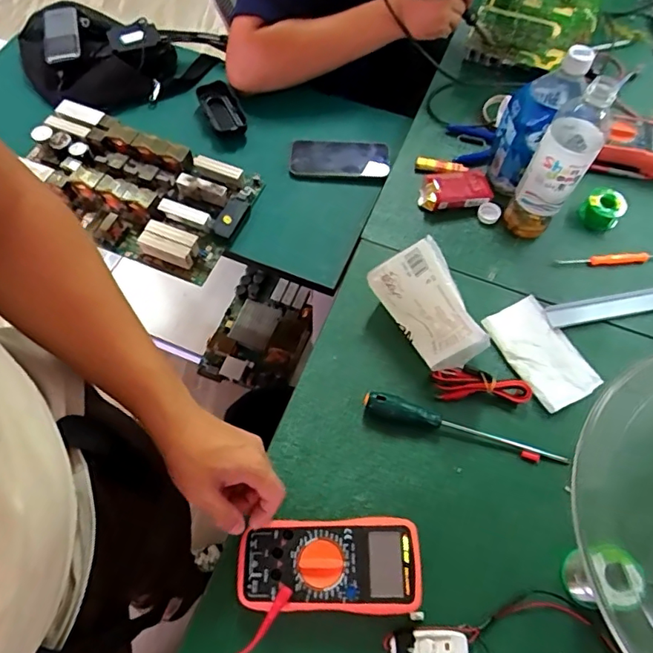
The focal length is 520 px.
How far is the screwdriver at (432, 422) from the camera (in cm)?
58.1
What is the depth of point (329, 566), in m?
0.492
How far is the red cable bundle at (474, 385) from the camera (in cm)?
60.8
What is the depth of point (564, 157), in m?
0.610
